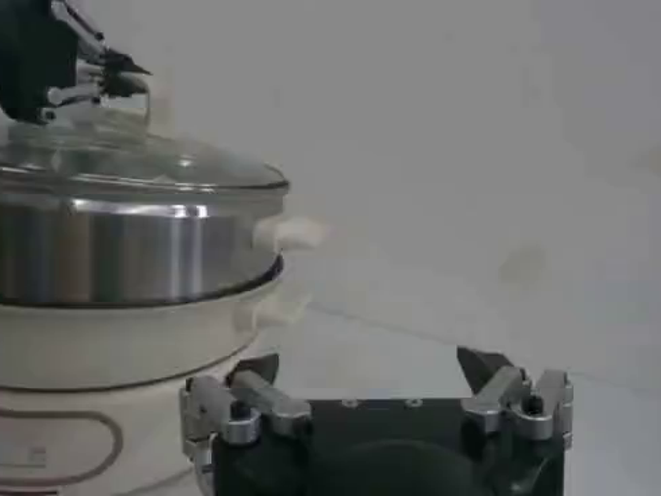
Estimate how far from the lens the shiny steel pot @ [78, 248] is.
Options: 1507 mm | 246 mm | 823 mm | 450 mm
246 mm
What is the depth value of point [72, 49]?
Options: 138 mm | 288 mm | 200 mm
288 mm
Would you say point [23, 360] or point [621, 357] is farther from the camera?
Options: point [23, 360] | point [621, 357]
point [621, 357]
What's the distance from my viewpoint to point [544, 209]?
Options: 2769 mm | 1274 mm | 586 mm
586 mm
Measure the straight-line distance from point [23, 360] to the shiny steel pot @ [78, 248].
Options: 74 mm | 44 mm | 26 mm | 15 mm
74 mm
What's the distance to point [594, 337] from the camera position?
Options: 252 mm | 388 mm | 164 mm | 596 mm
596 mm
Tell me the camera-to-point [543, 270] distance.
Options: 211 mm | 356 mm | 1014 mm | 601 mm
601 mm
